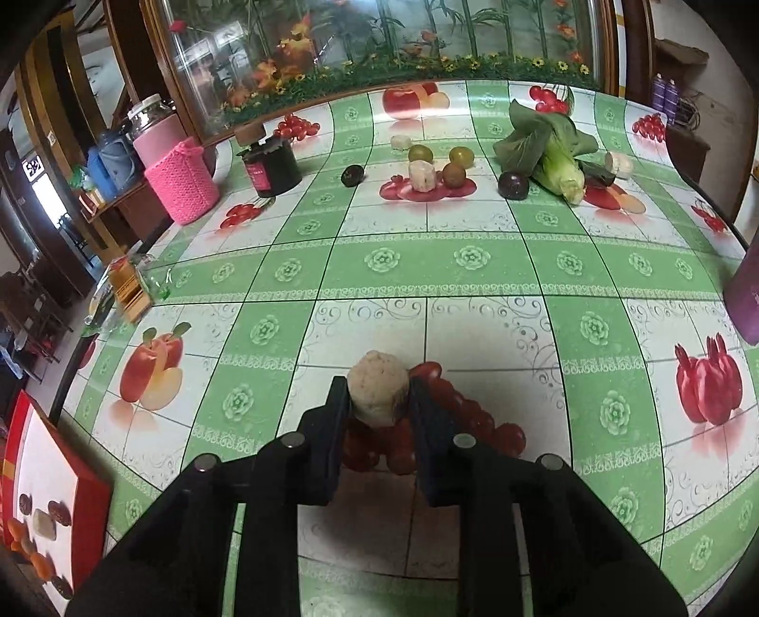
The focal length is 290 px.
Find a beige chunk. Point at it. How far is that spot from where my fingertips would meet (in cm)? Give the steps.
Where the fingertips would meet: pixel (378, 393), depth ≈ 12.9 cm
Beige chunk: pixel (378, 380), depth ≈ 10.7 cm
Ahead = object depth − fingertip depth = 10.7 − 12.9 = -2.2 cm
Right of the fingertips ≈ 0.0 cm
Down from the fingertips ≈ -1.1 cm
Straight-line distance = √(ahead² + right² + down²) = √((-2.2)² + 0.0² + (-1.1)²) = 2.5 cm
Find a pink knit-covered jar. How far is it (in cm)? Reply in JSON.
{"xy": [180, 178], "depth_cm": 27.0}
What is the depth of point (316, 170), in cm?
31.9
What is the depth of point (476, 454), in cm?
6.8
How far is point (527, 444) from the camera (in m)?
0.10
